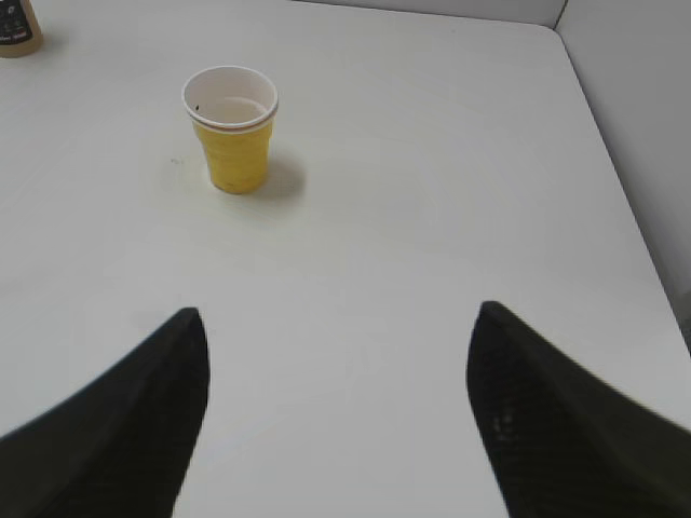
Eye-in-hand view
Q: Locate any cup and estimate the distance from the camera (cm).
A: column 232, row 130, 37.6 centimetres
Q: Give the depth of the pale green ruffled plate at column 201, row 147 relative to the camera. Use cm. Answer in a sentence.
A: I don't see any pale green ruffled plate in this image.
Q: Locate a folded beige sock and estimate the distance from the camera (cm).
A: I can't spot any folded beige sock.
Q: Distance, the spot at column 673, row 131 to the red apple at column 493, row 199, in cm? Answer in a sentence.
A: I can't find the red apple in this picture.
